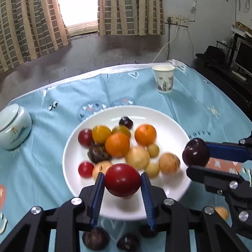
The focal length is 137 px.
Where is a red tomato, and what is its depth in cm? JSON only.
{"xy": [122, 180], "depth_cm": 10.9}
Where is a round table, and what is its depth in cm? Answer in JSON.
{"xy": [37, 177], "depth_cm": 24.8}
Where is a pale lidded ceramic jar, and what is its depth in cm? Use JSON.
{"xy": [12, 127], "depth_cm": 26.8}
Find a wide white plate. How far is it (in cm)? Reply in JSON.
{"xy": [168, 124], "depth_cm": 29.7}
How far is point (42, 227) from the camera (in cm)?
5.6
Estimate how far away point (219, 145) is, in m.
0.11
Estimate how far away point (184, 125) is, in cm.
32.4
